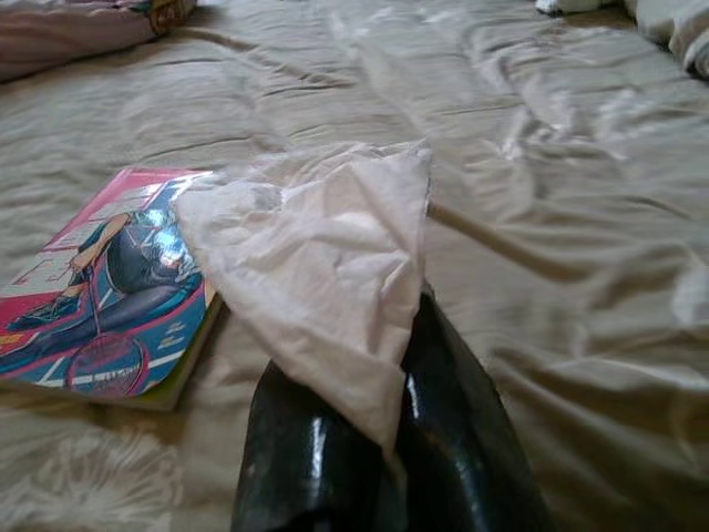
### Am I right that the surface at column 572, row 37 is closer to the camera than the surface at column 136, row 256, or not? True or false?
false

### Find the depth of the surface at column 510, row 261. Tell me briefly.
Estimated at 31 cm.

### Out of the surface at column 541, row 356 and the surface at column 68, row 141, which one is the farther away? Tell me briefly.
The surface at column 68, row 141 sits farther back.

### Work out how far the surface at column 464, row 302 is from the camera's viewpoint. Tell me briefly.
29 cm, roughly.

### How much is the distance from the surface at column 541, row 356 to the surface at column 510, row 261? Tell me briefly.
8 cm or so.

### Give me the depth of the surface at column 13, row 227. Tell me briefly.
It's about 34 cm away.

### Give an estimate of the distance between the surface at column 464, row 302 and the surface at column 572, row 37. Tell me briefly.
Close to 52 cm.

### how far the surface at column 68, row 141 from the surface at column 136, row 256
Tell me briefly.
It comes to 23 cm.

